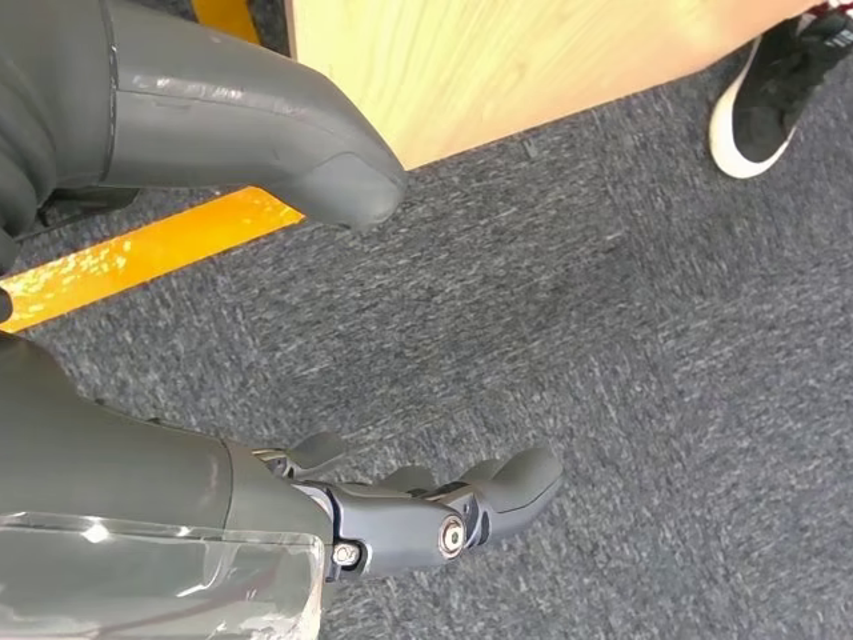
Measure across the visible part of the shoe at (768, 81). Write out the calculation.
True size ≈ 9.2 cm
Opposite edges: (746, 66), (804, 106)
Size in pixels = sqrt((804 - 746)^2 + (106 - 66)^2) = 70 px
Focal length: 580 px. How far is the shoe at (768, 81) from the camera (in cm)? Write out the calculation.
Distance = focal length * true size / size in pixels = 580 * 9.2 / 70 = 76.2 cm
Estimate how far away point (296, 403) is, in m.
0.742
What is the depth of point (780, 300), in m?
0.827
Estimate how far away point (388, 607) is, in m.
0.769
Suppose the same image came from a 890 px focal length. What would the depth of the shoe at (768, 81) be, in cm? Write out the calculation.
Distance = focal length * true size / size in pixels = 890 * 9.2 / 70 = 117.0 cm
